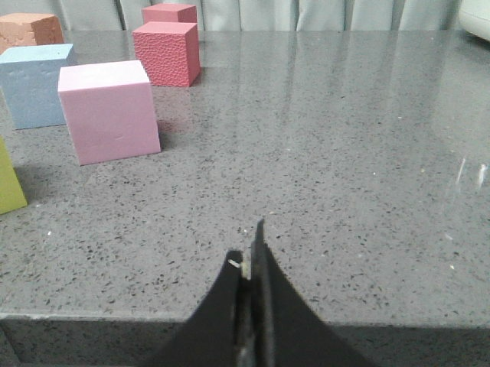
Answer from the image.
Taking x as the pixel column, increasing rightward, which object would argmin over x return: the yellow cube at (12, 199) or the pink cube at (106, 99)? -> the yellow cube
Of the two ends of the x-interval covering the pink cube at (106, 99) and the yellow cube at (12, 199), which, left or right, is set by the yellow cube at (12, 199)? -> left
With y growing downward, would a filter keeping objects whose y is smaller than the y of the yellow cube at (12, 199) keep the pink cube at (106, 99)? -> yes
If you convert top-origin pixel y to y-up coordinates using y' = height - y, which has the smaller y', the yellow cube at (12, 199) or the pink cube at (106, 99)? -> the yellow cube
